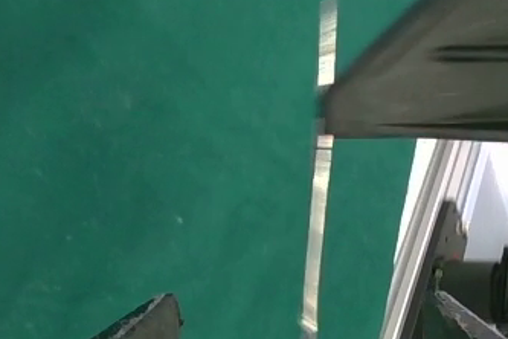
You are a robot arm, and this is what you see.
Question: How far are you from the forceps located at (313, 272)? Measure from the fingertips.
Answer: 0.257m

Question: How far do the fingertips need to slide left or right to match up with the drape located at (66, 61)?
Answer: 0.101m left

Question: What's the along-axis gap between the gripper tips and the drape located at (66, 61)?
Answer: 0.125m

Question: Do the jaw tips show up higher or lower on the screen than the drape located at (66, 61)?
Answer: lower

